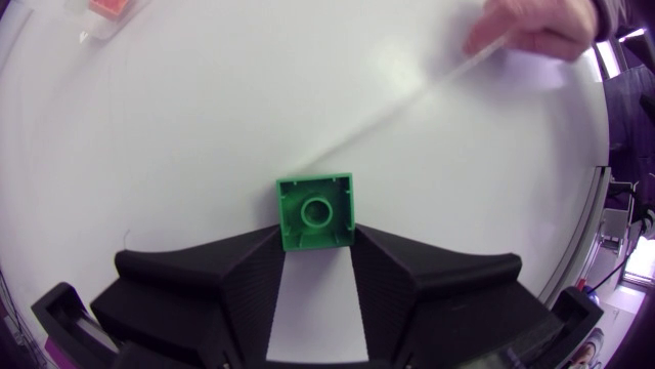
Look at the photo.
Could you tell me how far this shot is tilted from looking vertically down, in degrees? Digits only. 9
